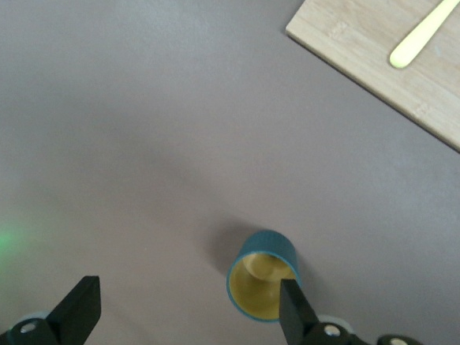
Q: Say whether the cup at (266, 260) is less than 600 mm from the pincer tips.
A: yes
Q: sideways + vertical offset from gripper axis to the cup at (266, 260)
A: right: 88 mm, down: 75 mm
